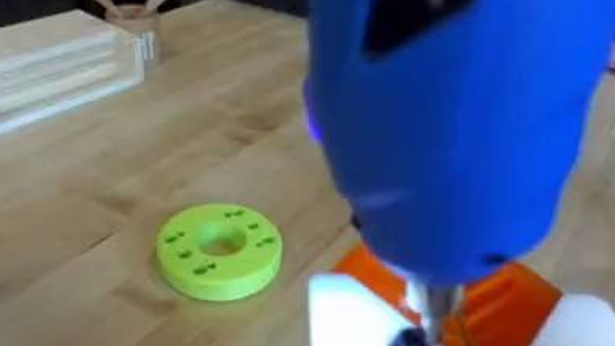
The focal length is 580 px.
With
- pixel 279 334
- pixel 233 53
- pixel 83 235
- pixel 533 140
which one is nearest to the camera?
pixel 533 140

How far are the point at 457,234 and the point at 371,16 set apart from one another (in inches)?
1.88

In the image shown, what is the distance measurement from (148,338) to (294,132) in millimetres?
302

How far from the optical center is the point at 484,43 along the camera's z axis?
0.324 ft

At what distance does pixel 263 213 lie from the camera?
1.579 ft

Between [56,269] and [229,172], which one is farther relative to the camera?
[229,172]

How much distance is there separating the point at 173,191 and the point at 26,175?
13.0 cm

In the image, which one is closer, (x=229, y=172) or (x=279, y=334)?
(x=279, y=334)

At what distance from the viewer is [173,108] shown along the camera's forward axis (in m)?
0.62

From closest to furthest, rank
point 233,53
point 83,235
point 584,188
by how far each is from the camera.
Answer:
point 83,235 < point 584,188 < point 233,53

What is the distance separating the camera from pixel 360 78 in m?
0.11

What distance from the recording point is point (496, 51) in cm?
9.9

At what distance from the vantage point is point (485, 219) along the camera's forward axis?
11.9 cm

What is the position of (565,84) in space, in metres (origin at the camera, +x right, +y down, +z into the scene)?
(0.045, -0.015, 0.105)

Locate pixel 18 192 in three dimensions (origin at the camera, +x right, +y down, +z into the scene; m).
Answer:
(-0.241, 0.016, 0.470)

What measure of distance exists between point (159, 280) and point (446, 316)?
31.6 cm

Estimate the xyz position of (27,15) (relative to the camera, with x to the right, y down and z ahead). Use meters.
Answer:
(-1.458, -0.819, 2.997)

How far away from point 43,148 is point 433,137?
1.654ft

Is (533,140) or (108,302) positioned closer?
(533,140)

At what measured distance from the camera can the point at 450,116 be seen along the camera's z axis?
0.11 meters

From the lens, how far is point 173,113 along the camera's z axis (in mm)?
616

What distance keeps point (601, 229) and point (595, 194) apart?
0.06m

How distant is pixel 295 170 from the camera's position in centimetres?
54.2
